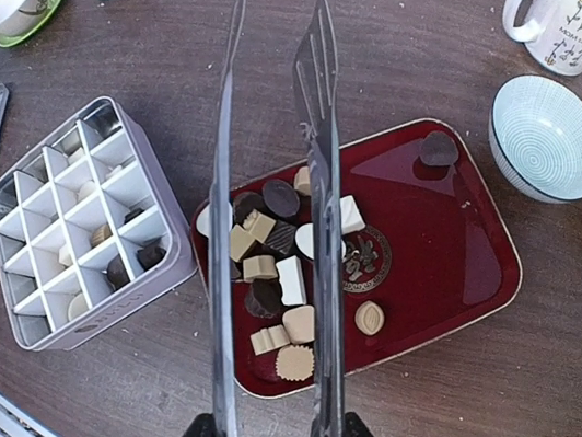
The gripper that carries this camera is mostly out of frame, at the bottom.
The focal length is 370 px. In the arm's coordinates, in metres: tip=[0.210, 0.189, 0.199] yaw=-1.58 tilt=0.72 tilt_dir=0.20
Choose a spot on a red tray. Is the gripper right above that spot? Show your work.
Red tray: at (444, 272)
Spot straight below the gripper: (321, 368)
Gap right in the image ≈ 0.101 m
Gap up in the image ≈ 0.070 m
Image right, in the arm's axes = (cos(yaw), sin(yaw)) = (cos(-1.58), sin(-1.58)) = (-0.009, -1.000)
Image up, in the arm's axes = (-sin(yaw), cos(yaw)) = (1.000, -0.009)
Move = gap right * image right + gap up * image up = 0.101 * (-0.009, -1.000) + 0.070 * (1.000, -0.009) = (0.069, -0.102) m
Target = tip + move = (0.210, 0.189) + (0.069, -0.102) = (0.279, 0.087) m
Length of the move = sqrt(0.069^2 + (-0.102)^2) = 0.123 m
Lined up (within 0.02 m)? 0.123 >= 0.02, so no
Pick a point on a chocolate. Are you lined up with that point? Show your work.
Chocolate: at (281, 199)
Spot straight below the gripper: (321, 368)
Gap right in the image ≈ -0.025 m
Gap up in the image ≈ 0.131 m
Image right, in the arm's axes = (cos(yaw), sin(yaw)) = (cos(-1.58), sin(-1.58)) = (-0.009, -1.000)
Image up, in the arm's axes = (-sin(yaw), cos(yaw)) = (1.000, -0.009)
Move = gap right * image right + gap up * image up = -0.025 * (-0.009, -1.000) + 0.131 * (1.000, -0.009) = (0.131, 0.024) m
Target = tip + move = (0.210, 0.189) + (0.131, 0.024) = (0.341, 0.213) m
Length of the move = sqrt(0.131^2 + 0.024^2) = 0.133 m
Lined up (within 0.02 m)? 0.133 >= 0.02, so no
